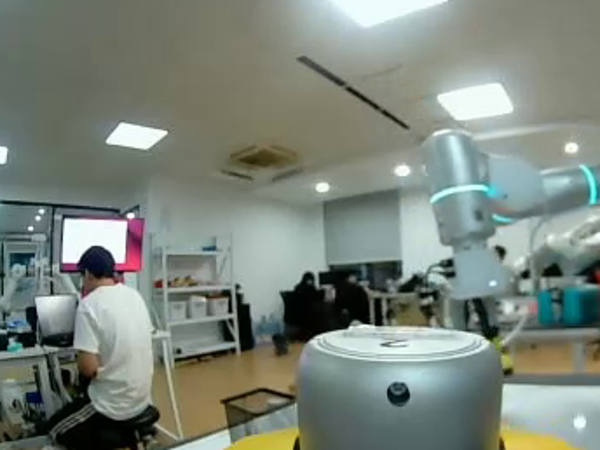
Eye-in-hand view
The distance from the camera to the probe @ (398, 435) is 0.063m.
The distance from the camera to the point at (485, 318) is 0.539m.
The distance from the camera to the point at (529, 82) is 2.589m.
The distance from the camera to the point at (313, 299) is 5.795m.
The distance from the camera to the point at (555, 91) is 2.619m.
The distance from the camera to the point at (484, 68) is 2.528m.
